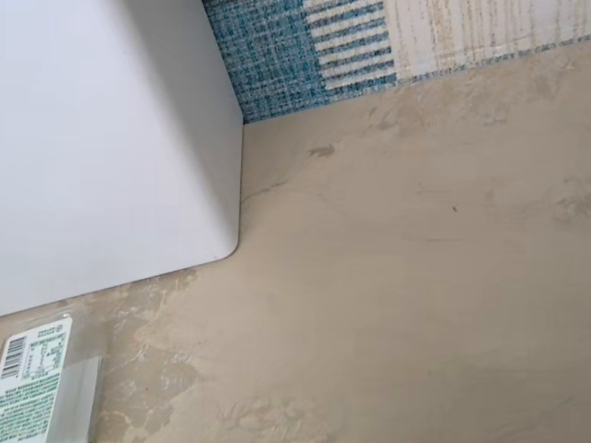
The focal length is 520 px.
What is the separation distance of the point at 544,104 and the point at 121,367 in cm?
36.2

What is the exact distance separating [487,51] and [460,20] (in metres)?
0.039

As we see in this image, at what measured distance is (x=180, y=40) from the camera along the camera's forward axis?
364 mm

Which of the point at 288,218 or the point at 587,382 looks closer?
the point at 587,382

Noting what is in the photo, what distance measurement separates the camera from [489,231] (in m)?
0.352

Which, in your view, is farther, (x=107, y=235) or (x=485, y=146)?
(x=485, y=146)

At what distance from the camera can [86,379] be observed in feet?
1.125

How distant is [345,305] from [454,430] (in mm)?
96

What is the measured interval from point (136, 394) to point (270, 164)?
0.215m

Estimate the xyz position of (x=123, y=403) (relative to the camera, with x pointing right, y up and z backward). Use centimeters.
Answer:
(-11.5, -11.1, -34.0)

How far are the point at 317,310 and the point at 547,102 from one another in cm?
23.5

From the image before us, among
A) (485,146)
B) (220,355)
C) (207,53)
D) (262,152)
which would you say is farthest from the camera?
(262,152)

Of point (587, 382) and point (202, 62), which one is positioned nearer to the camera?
point (587, 382)

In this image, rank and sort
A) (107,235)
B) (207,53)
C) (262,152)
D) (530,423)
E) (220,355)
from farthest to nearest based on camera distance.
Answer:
1. (262,152)
2. (207,53)
3. (107,235)
4. (220,355)
5. (530,423)

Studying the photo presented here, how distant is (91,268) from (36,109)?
5.45 inches

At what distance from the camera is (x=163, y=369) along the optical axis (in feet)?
1.146

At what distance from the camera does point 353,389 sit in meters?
0.304

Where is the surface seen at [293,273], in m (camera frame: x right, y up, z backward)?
(-0.003, -0.033, -0.374)

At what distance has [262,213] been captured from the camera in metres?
0.426

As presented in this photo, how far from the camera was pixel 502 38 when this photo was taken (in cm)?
47.7

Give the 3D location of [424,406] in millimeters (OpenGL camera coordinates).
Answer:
(65, -90, -288)

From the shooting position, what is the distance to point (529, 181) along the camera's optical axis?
0.371 m

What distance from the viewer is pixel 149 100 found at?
0.301 m
